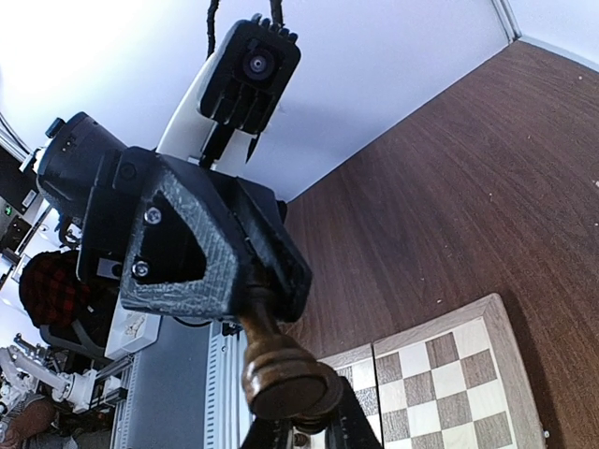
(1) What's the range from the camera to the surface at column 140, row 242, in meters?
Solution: 0.110 meters
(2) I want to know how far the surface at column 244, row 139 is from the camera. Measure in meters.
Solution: 0.159 meters
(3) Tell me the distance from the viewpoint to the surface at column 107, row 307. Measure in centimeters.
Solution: 122.0 centimeters
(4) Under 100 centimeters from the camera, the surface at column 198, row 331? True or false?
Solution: True
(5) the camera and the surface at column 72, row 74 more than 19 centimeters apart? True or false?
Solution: True
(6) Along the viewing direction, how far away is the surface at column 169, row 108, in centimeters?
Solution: 54.5 centimeters
